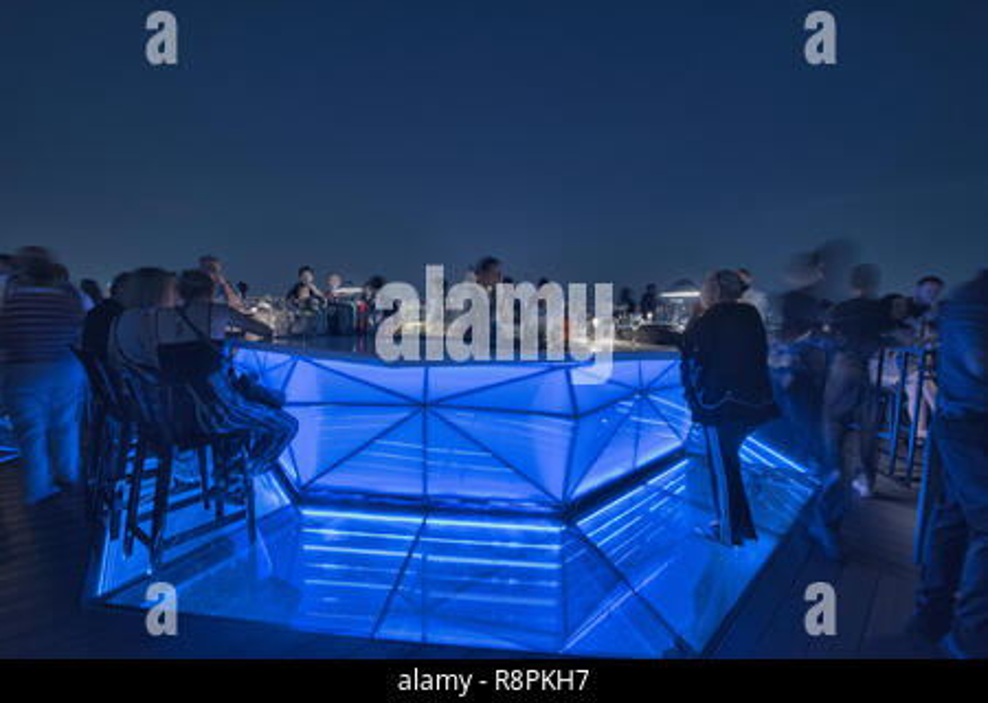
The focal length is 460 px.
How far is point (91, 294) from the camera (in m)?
5.236
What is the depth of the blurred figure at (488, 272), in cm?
373.6
